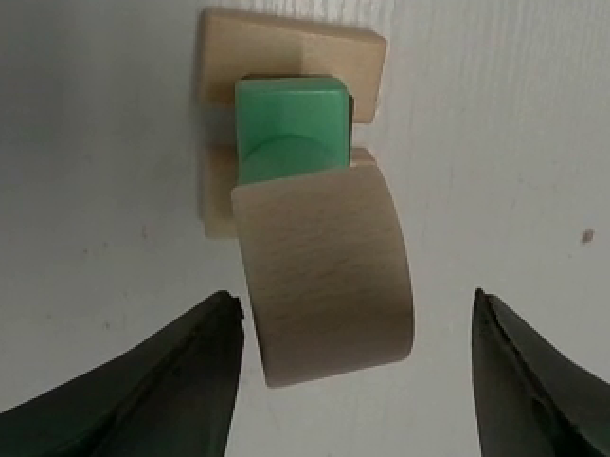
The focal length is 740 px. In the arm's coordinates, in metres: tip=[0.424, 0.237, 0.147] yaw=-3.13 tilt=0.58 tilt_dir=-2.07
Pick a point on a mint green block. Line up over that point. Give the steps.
Mint green block: pixel (292, 120)
Where the gripper would land: (355, 308)
Offset right in the image ≈ 0.001 m
Offset up in the image ≈ 0.021 m
Image right, in the arm's axes = (cos(yaw), sin(yaw)) = (cos(-3.13), sin(-3.13)) = (-1.000, -0.012)
Image up, in the arm's axes = (-sin(yaw), cos(yaw)) = (0.012, -1.000)
Move = offset right × image right + offset up × image up = 0.001 × (-1.000, -0.012) + 0.021 × (0.012, -1.000) = (-0.001, -0.021) m
Goal = tip + move = (0.424, 0.237) + (-0.001, -0.021) = (0.423, 0.216) m
Distance to move = √((-0.001)² + (-0.021)²) = 0.021 m
Lined up before the move (within 0.02 m)? 0.021 ≥ 0.02, so no
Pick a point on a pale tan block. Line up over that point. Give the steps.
Pale tan block: pixel (245, 44)
Where the gripper would land: (355, 308)
Offset right in the image ≈ -0.005 m
Offset up in the image ≈ 0.035 m
Image right, in the arm's axes = (cos(yaw), sin(yaw)) = (cos(-3.13), sin(-3.13)) = (-1.000, -0.012)
Image up, in the arm's axes = (-sin(yaw), cos(yaw)) = (0.012, -1.000)
Move = offset right × image right + offset up × image up = -0.005 × (-1.000, -0.012) + 0.035 × (0.012, -1.000) = (0.005, -0.035) m
Goal = tip + move = (0.424, 0.237) + (0.005, -0.035) = (0.429, 0.202) m
Distance to move = √(0.005² + (-0.035)²) = 0.035 m
Lined up before the move (within 0.02 m)? 0.035 ≥ 0.02, so no
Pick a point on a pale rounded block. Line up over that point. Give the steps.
Pale rounded block: pixel (321, 237)
Where the gripper would land: (355, 308)
Offset right in the image ≈ -0.008 m
Offset up in the image ≈ 0.018 m
Image right, in the arm's axes = (cos(yaw), sin(yaw)) = (cos(-3.13), sin(-3.13)) = (-1.000, -0.012)
Image up, in the arm's axes = (-sin(yaw), cos(yaw)) = (0.012, -1.000)
Move = offset right × image right + offset up × image up = -0.008 × (-1.000, -0.012) + 0.018 × (0.012, -1.000) = (0.008, -0.018) m
Goal = tip + move = (0.424, 0.237) + (0.008, -0.018) = (0.432, 0.219) m
Distance to move = √(0.008² + (-0.018)²) = 0.01970 m
Lined up before the move (within 0.02 m)? 0.01970 < 0.02, so yes
